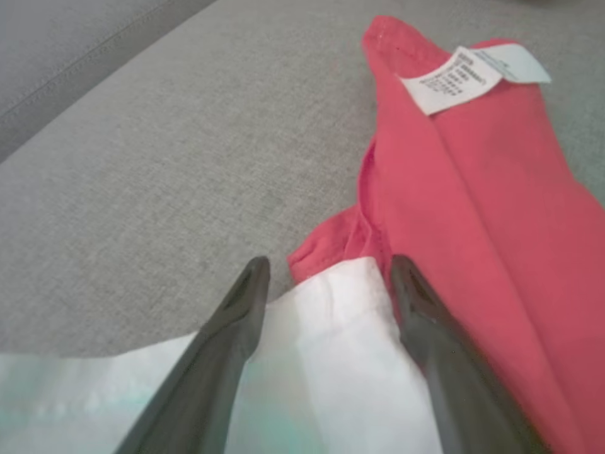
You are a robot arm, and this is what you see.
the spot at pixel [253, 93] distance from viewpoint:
17.4 centimeters
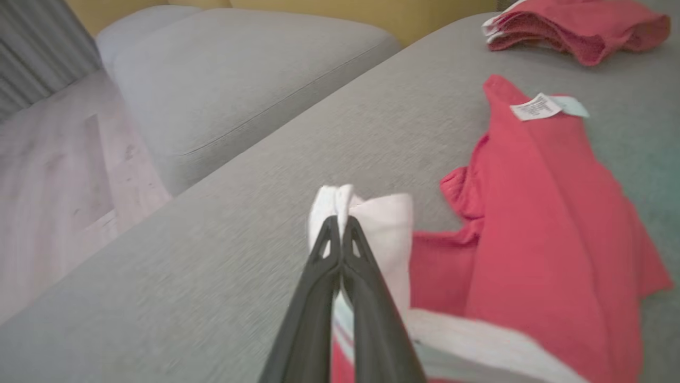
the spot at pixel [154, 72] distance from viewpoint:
62.3 centimeters
